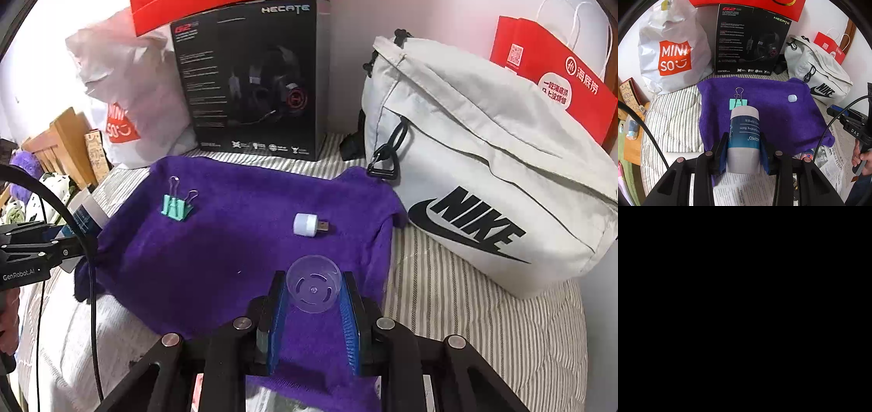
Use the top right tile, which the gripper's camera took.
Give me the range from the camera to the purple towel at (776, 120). 0.236 m
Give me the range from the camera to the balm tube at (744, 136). 0.090 m
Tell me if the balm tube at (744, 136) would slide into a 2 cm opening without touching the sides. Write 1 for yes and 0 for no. 0
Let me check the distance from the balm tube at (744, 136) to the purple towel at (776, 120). 0.168 m
